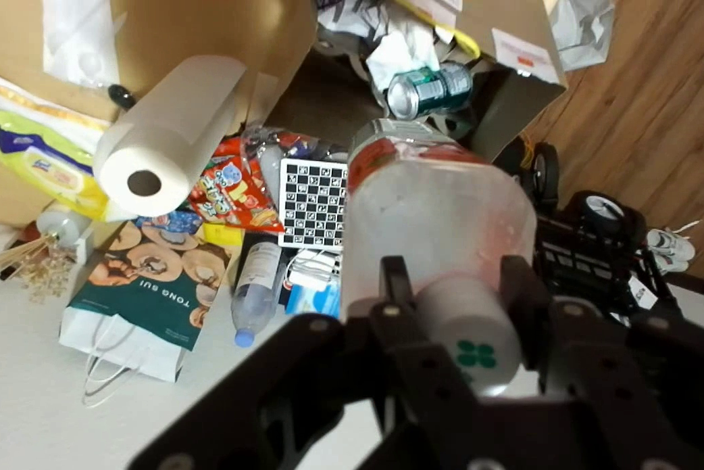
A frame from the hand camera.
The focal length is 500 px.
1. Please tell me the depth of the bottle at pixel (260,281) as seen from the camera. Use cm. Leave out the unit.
90.5
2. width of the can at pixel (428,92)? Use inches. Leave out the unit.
2.2
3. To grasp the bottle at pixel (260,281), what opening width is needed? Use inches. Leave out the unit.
3.1
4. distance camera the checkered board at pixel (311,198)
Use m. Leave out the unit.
0.918
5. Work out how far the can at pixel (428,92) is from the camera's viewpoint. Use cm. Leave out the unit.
60.5
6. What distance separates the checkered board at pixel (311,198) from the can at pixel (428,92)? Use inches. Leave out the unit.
14.7
